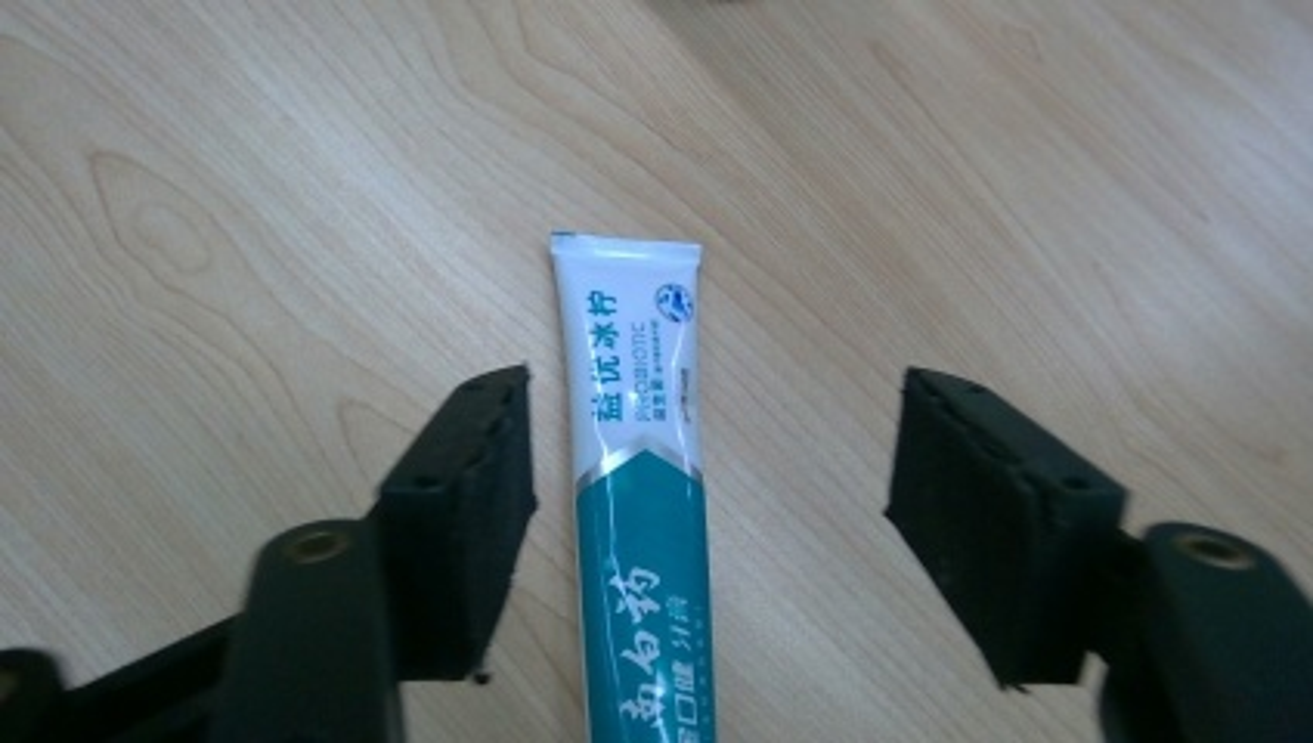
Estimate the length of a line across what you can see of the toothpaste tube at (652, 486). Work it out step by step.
Actual span ≈ 3.3 cm
Endpoints: (578, 489), (702, 485)
Span in pixels = √((702 − 578)² + (489 − 485)²) = 124 px
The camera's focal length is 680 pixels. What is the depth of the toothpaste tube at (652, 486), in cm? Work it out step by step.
Depth = focal length × actual span ÷ span in pixels = 680 × 3.3 ÷ 124 = 18.1 cm
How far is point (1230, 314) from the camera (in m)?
0.257
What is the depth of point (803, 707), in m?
0.190
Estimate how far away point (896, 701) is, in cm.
19.6
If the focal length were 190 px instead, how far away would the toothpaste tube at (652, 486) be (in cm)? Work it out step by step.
Depth = focal length × actual span ÷ span in pixels = 190 × 3.3 ÷ 124 = 5.1 cm
